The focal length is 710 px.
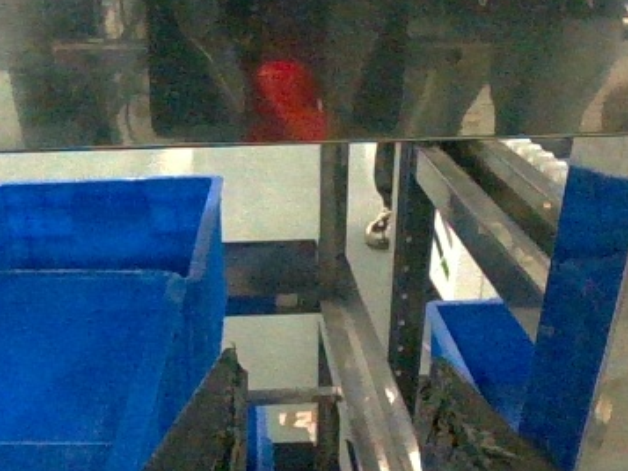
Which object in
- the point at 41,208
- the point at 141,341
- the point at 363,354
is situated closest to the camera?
the point at 141,341

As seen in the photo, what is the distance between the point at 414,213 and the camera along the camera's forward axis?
95.2cm

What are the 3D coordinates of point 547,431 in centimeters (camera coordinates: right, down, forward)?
(6.9, 5.8, 21.5)

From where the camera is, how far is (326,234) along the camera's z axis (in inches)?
38.82

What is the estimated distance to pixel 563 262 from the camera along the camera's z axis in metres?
0.196

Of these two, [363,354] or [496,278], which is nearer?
[496,278]

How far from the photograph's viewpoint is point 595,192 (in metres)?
0.177

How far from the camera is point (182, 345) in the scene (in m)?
0.514

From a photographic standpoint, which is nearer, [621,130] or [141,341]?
[621,130]

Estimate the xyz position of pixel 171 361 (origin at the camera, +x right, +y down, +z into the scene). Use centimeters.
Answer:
(-9.6, 8.4, 46.9)

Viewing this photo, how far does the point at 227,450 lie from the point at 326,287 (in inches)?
36.21

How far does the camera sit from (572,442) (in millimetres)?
199

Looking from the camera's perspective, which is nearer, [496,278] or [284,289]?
[496,278]

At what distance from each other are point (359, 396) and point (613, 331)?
0.573 meters

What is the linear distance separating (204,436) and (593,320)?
0.132 meters

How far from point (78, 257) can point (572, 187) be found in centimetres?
92.8

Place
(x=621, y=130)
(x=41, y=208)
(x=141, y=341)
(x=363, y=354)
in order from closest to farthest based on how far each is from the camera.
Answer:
(x=621, y=130) → (x=141, y=341) → (x=363, y=354) → (x=41, y=208)

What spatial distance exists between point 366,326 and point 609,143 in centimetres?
67.0

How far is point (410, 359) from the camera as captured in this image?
1067 millimetres

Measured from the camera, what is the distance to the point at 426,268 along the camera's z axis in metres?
0.966

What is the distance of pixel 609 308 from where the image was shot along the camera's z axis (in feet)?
0.577

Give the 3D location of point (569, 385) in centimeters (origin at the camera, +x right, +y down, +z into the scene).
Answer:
(6.9, 4.1, 19.9)

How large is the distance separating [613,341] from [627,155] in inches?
1.82
